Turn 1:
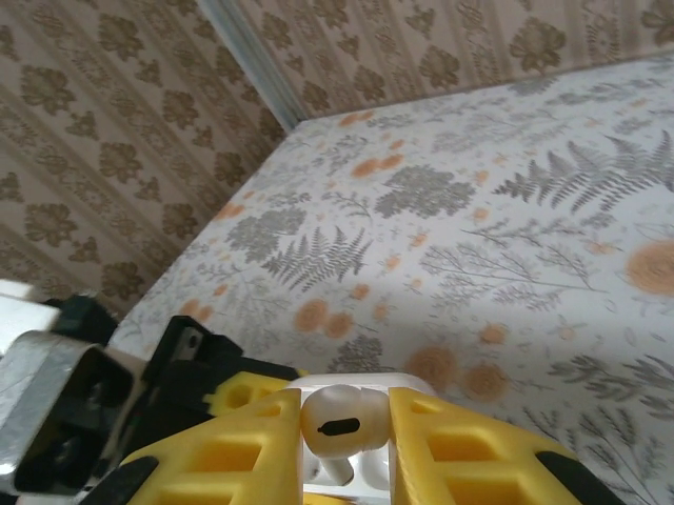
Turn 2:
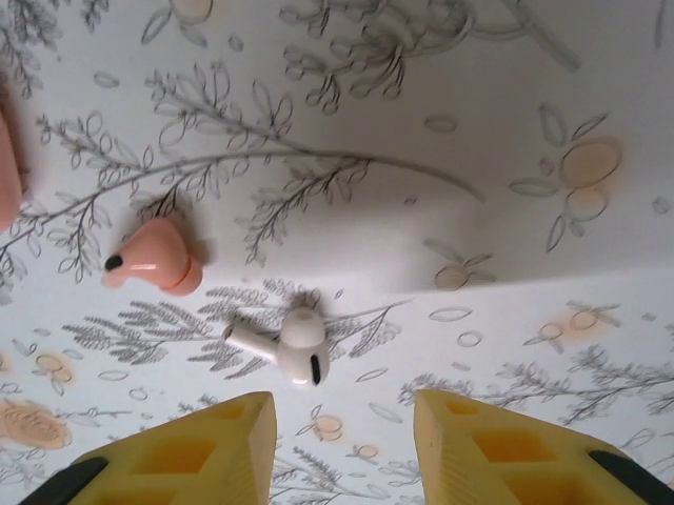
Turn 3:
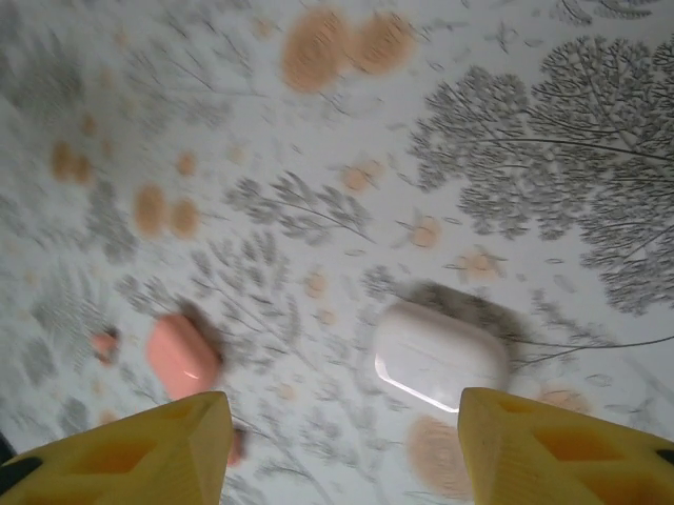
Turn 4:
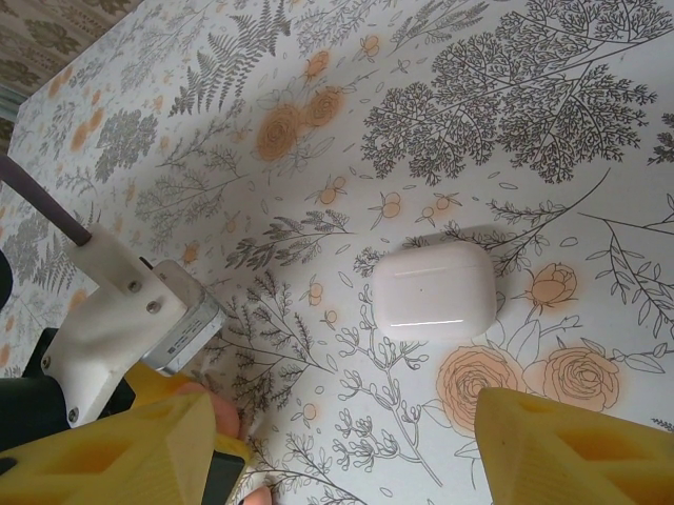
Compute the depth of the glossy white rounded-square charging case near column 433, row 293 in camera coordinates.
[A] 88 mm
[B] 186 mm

B

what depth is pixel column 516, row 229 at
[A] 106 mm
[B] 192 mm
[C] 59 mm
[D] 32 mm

B

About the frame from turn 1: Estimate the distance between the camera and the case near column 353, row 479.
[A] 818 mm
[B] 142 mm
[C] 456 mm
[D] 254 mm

B

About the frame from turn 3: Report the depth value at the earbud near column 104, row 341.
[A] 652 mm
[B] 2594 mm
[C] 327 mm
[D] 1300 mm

C

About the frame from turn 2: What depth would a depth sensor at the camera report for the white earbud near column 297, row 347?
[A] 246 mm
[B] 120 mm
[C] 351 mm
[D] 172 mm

B

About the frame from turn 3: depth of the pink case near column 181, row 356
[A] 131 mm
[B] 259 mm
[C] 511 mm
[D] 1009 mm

B

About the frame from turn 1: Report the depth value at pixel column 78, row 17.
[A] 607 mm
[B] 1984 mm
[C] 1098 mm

A

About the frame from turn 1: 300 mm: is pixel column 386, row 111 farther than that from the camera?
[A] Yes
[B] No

A

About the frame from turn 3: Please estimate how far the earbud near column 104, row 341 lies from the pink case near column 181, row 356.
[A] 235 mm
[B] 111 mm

B

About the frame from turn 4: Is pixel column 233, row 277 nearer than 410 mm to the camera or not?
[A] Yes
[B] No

A

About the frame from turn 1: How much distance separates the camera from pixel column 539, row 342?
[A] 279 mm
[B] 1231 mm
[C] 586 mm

A

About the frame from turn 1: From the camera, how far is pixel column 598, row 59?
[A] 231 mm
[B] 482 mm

B

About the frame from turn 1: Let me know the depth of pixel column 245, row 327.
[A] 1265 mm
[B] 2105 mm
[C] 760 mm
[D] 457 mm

D

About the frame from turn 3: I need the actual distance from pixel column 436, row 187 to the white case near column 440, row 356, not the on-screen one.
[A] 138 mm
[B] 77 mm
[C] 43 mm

B

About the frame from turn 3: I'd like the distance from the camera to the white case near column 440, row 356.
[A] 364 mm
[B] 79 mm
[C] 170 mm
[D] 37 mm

C

